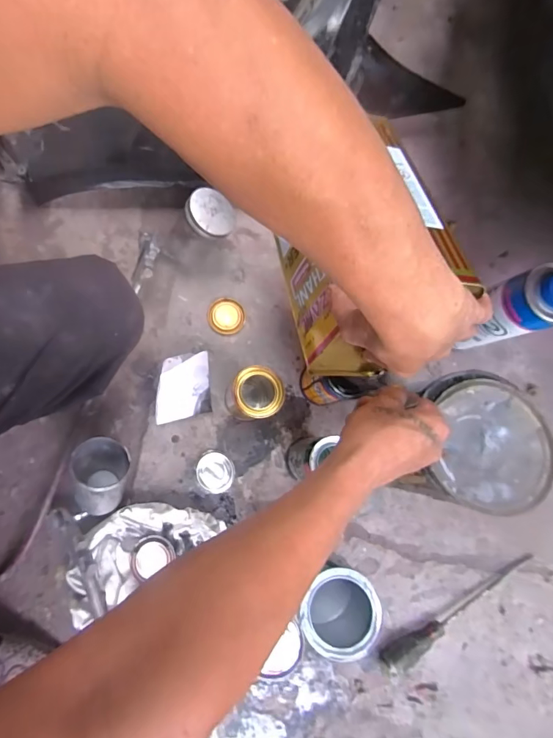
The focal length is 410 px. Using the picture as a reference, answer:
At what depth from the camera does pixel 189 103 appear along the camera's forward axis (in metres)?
0.151

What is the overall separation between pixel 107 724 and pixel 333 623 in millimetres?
489

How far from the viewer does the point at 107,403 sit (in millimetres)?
653

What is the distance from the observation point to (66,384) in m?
0.429

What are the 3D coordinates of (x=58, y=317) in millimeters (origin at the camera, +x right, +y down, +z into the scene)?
(-235, -56, 394)

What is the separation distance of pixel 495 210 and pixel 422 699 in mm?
842

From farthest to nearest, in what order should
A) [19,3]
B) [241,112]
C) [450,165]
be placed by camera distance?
[450,165], [241,112], [19,3]

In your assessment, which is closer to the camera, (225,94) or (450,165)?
(225,94)

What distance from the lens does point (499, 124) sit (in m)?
0.894

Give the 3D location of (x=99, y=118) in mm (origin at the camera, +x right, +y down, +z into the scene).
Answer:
(-265, -370, 545)

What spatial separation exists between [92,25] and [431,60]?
1.010m

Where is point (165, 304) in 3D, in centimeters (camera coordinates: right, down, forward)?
(-20.8, -11.7, 69.7)

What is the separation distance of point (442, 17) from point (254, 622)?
3.778ft

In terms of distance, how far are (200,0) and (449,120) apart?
0.890 metres

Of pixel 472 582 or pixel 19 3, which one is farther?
pixel 472 582

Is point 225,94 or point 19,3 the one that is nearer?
point 19,3

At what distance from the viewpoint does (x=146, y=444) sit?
654 millimetres

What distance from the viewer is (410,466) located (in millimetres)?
403

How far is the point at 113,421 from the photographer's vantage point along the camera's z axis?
2.138 ft

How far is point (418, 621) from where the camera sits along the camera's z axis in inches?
27.66

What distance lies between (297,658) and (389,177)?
2.185ft

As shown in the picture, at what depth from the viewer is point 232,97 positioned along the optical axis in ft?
0.507

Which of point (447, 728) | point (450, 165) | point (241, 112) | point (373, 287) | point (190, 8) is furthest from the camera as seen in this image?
point (450, 165)
